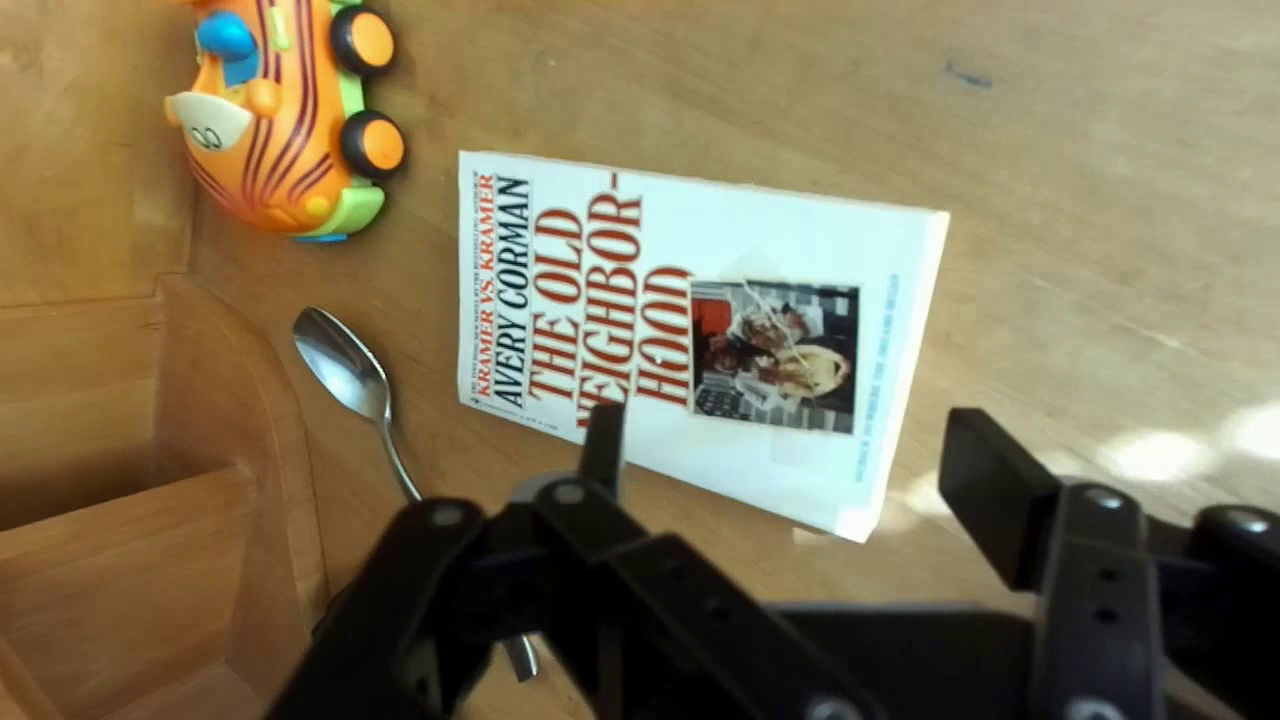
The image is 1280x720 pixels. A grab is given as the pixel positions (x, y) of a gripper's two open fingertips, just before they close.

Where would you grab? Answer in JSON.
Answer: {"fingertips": [[328, 402], [402, 336]]}

